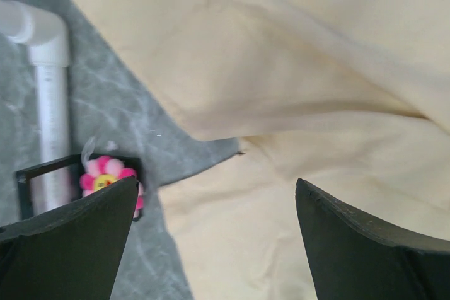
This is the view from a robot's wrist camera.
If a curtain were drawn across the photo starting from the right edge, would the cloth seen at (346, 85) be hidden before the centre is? Yes
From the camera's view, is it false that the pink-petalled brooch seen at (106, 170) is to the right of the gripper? Yes
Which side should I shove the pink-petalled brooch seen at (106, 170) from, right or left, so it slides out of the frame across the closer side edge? Right
